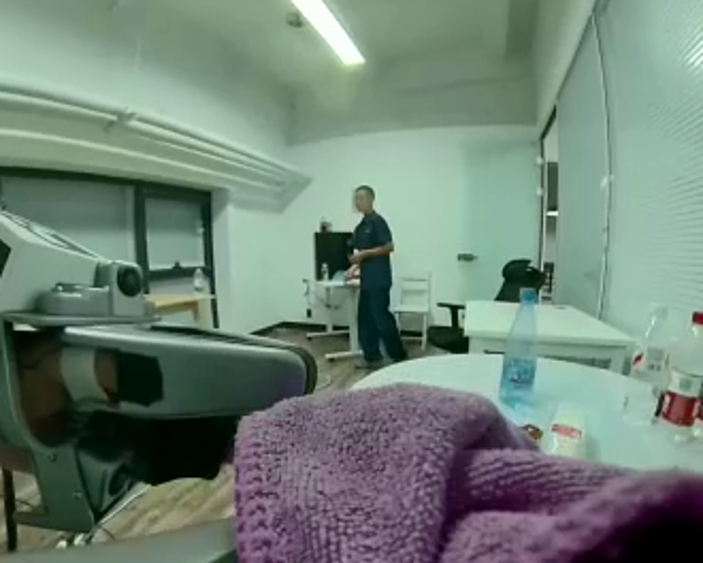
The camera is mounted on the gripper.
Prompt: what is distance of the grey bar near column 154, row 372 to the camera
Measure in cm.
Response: 10.4 cm

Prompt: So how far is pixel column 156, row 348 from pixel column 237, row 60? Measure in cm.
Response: 425.4 cm

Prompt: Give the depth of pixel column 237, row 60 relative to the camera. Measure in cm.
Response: 328.6 cm

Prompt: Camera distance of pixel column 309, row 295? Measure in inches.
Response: 160.0 in

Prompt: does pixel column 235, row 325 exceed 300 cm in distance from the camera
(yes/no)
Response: yes

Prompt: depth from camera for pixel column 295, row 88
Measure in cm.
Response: 419.1 cm

